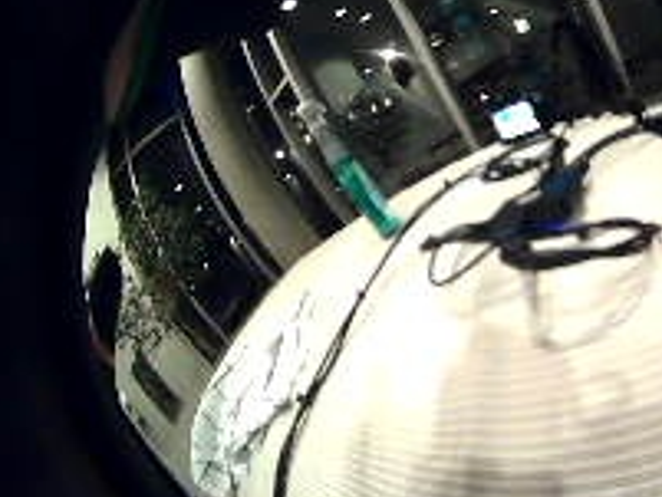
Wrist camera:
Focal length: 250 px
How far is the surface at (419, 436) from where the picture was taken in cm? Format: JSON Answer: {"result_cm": 12.2}
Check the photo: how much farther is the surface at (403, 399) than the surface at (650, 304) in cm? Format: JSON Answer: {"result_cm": 10.7}
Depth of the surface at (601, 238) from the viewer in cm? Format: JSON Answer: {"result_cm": 9.8}
